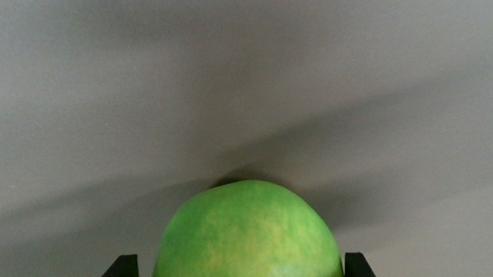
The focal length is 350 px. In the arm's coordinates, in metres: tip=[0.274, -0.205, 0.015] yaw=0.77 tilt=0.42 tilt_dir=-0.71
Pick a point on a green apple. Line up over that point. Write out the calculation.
Green apple: pixel (249, 269)
Spot straight below the gripper: (242, 220)
Gap right in the image ≈ 0.004 m
Gap up in the image ≈ 0.033 m, after correcting for the viewing angle (in raw pixels, the point is below the landing spot)
Image right, in the arm's axes = (cos(yaw), sin(yaw)) = (cos(0.77), sin(0.77)) = (0.718, 0.696)
Image up, in the arm's axes = (-sin(yaw), cos(yaw)) = (-0.696, 0.718)
Move = gap right · image right + gap up · image up = 0.004 · (0.718, 0.696) + 0.033 · (-0.696, 0.718) = (-0.020, 0.026) m
Goal = tip + move = (0.274, -0.205) + (-0.020, 0.026) = (0.254, -0.179) m
Distance to move = √((-0.020)² + 0.026²) = 0.033 m
Lined up to begin with (within 0.02 m)? 0.033 ≥ 0.02, so no
